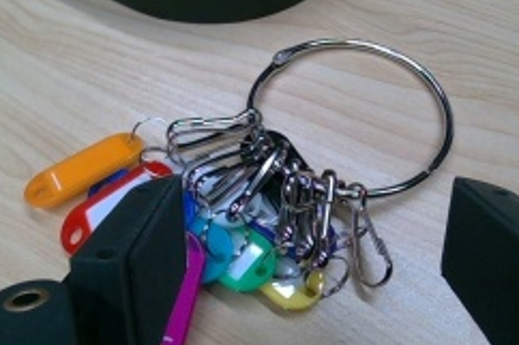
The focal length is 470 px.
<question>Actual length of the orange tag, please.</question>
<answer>~47 mm</answer>
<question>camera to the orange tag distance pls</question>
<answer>~178 mm</answer>
